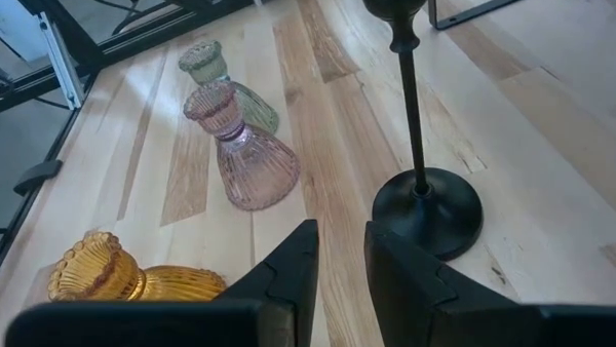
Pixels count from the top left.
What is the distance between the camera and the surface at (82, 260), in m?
Roughly 0.172 meters from the viewpoint.
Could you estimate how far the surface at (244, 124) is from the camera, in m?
That's 0.253 meters.
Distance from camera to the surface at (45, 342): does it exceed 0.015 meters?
yes
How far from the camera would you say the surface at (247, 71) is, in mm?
I'd say 421 millimeters.
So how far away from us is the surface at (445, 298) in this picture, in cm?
Roughly 6.0 centimeters from the viewpoint.
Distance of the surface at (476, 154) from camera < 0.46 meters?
yes
